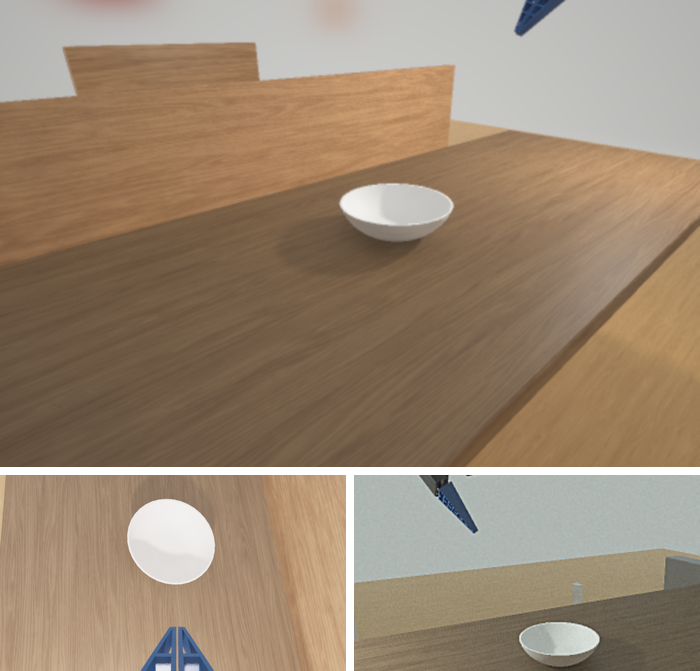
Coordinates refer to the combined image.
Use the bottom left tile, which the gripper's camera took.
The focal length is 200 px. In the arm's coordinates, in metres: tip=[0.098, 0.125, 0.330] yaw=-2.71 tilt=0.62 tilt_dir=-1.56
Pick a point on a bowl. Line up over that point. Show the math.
Bowl: at (171, 541)
Going straight down, the gripper lands at: (136, 624)
Offset right in the image ≈ 0.065 m
Offset up in the image ≈ 0.164 m
Image right, in the arm's axes = (cos(yaw), sin(yaw)) = (cos(-2.71), sin(-2.71)) = (-0.908, -0.418)
Image up, in the arm's axes = (-sin(yaw), cos(yaw)) = (0.418, -0.908)
Move = offset right × image right + offset up × image up = 0.065 × (-0.908, -0.418) + 0.164 × (0.418, -0.908) = (0.010, -0.176) m
Target = tip + move = (0.098, 0.125) + (0.010, -0.176) = (0.108, -0.051) m
Distance to move = √(0.010² + (-0.176)²) = 0.176 m
Lined up before moving (within 0.02 m)? 0.176 ≥ 0.02, so no
